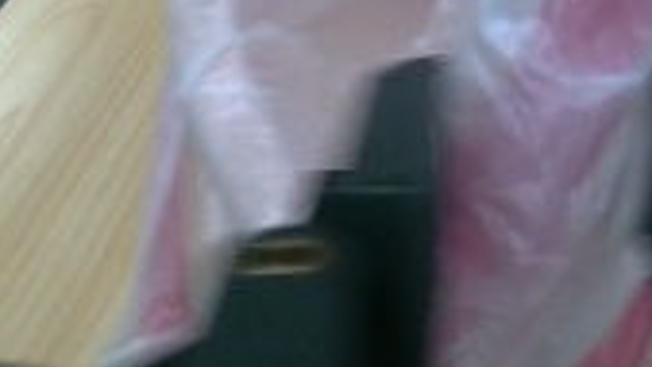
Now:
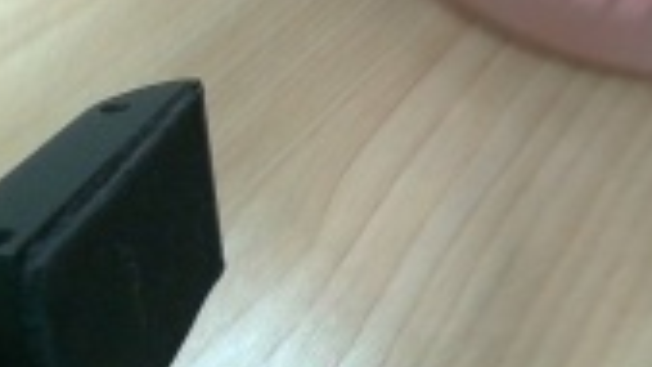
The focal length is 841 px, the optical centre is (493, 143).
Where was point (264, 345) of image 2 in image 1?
out of view
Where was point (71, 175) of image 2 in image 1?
on the gripper
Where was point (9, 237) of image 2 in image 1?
on the gripper
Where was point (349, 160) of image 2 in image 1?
out of view
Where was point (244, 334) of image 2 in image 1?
out of view
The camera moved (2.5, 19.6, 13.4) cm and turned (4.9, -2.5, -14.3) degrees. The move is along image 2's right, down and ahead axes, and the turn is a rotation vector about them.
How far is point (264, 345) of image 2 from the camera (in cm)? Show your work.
Match in image 1: out of view, so can't triangulate
Depth ≈ 17.4 cm
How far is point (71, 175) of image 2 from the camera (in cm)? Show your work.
Match in image 1: it moves with the camera, so can't triangulate
Depth ≈ 7.9 cm
